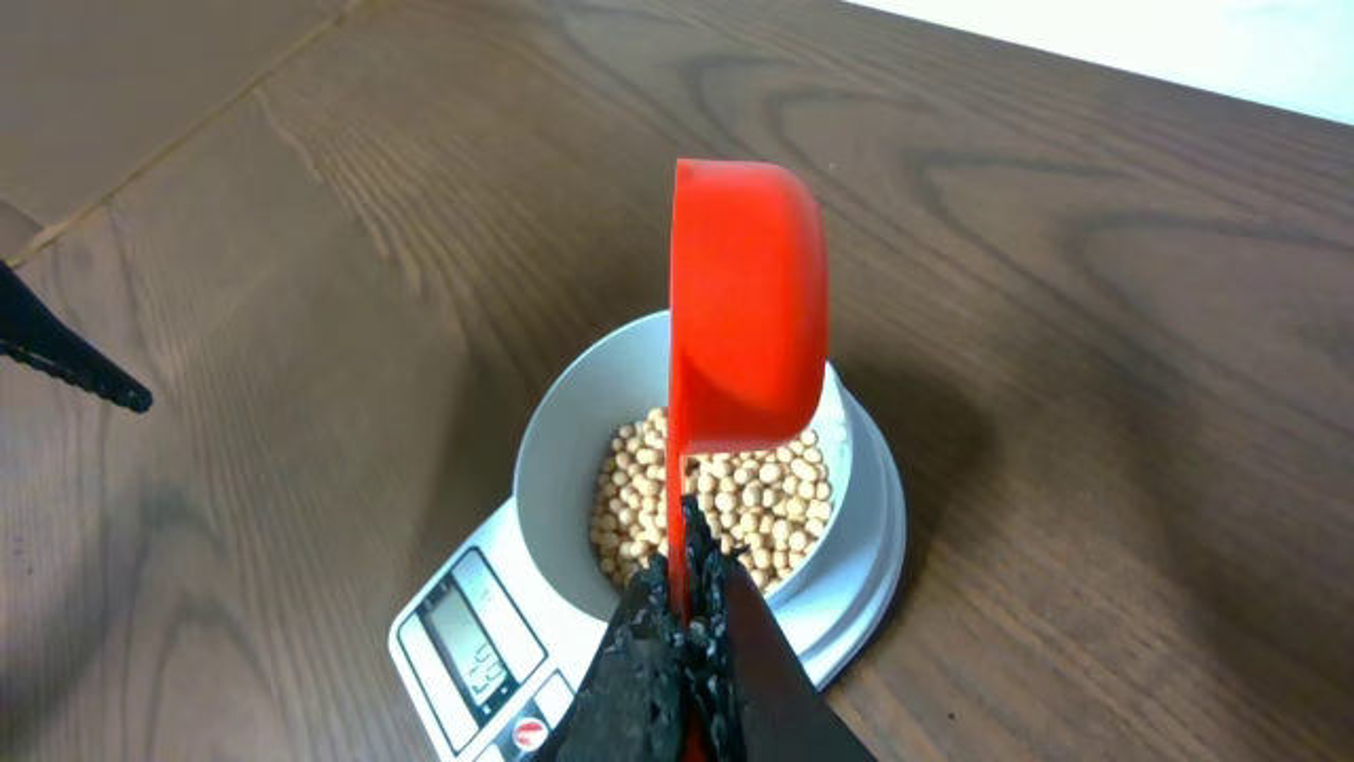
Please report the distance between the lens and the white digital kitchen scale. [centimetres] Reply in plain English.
The white digital kitchen scale lies at roughly 28.6 centimetres from the camera.
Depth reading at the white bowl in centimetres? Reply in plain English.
The white bowl sits 27.2 centimetres from the camera.
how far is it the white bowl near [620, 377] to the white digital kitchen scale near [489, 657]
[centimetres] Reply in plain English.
The straight-line distance between the white bowl near [620, 377] and the white digital kitchen scale near [489, 657] is 13.0 centimetres.
